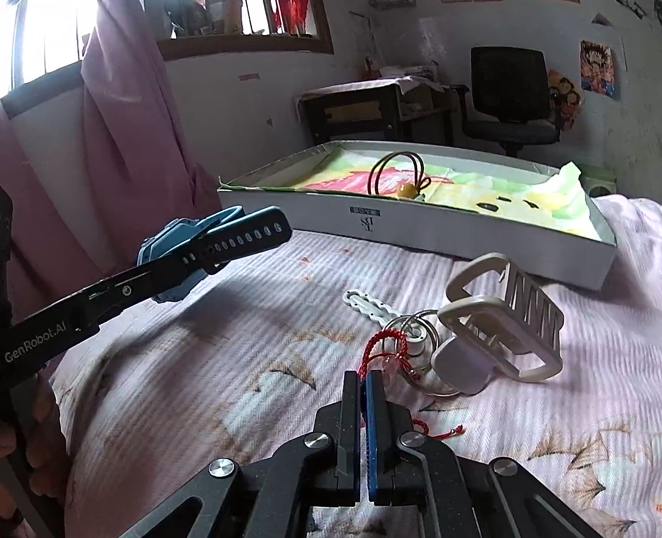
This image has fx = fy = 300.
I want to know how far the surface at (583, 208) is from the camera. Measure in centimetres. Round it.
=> 22cm
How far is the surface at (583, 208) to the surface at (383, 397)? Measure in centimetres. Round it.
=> 28cm
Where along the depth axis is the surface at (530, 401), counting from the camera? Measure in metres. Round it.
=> 0.10m
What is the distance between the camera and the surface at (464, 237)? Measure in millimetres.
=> 187mm
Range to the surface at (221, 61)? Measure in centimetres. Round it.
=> 75cm
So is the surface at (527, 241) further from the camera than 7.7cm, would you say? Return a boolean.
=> true
